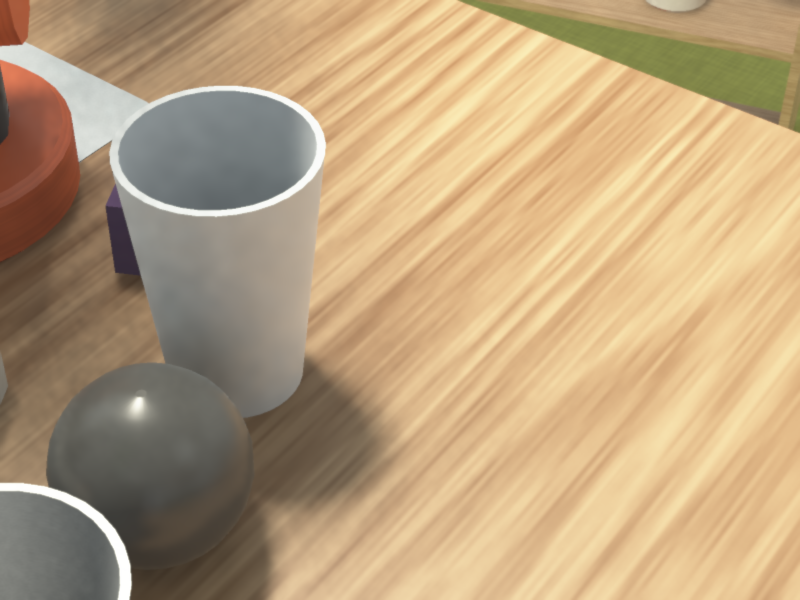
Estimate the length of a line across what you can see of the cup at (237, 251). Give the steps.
Real span ≈ 6.7 cm
Edge pixels: (131, 240), (313, 259)
Apparent span = √((313 - 131)² + (259 - 240)²) = 183 px
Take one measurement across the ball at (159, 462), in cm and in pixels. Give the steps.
Real span ≈ 7.0 cm
Edge pixels: (84, 388), (229, 531)
Apparent span = √((229 - 84)² + (531 - 388)²) = 204 px
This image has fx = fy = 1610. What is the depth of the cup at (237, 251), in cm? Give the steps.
Depth = focal length × real span / apparent span = 1610 × 6.7 / 183 = 58.9 cm
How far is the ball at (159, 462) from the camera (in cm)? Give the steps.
Depth = focal length × real span / apparent span = 1610 × 7.0 / 204 = 55.2 cm
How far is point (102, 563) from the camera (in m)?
0.500
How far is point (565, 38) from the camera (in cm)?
219.3
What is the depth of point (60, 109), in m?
0.722
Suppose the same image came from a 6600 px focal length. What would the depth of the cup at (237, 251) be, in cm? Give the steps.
Depth = focal length × real span / apparent span = 6600 × 6.7 / 183 = 241.6 cm
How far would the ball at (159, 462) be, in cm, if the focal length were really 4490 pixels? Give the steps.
Depth = focal length × real span / apparent span = 4490 × 7.0 / 204 = 154.1 cm
